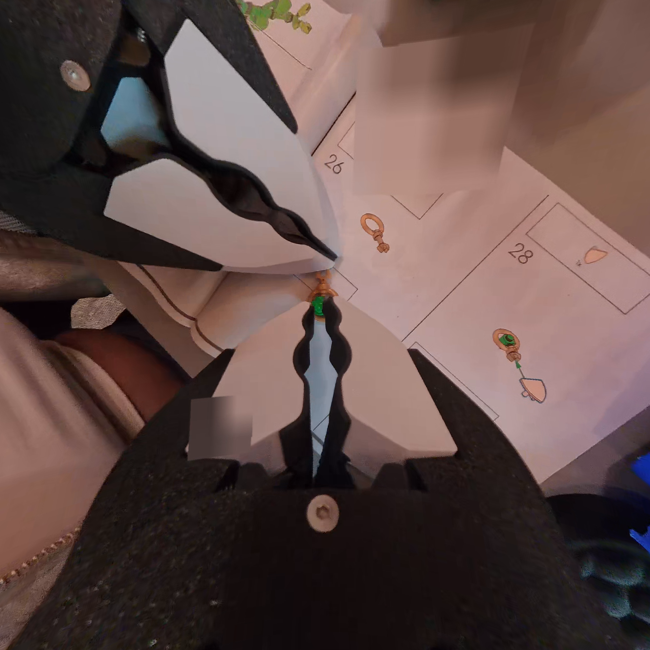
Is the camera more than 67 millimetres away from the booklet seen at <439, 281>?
Yes.

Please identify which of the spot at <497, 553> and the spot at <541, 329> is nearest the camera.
The spot at <497, 553>.

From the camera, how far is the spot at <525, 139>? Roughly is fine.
121 millimetres.

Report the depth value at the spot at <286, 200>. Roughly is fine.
110 millimetres.

